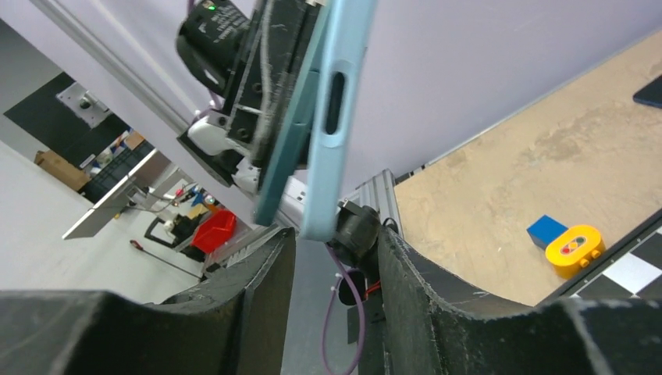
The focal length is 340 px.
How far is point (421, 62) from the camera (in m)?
0.686
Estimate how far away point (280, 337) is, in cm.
11.1
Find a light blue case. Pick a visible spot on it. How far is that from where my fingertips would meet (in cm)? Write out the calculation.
Where the fingertips would meet: pixel (332, 252), depth ≈ 14.8 cm
Light blue case: pixel (325, 144), depth ≈ 11.1 cm
Ahead = object depth − fingertip depth = 11.1 − 14.8 = -3.7 cm
Right of the fingertips ≈ -0.2 cm
Down from the fingertips ≈ -4.2 cm
Straight-line distance = √(ahead² + right² + down²) = √((-3.7)² + (-0.2)² + (-4.2)²) = 5.6 cm
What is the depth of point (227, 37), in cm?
27.4
